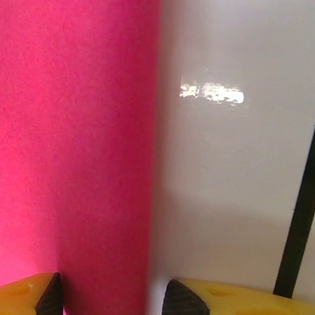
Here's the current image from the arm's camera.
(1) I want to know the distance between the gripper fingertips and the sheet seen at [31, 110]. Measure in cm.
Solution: 5.4 cm
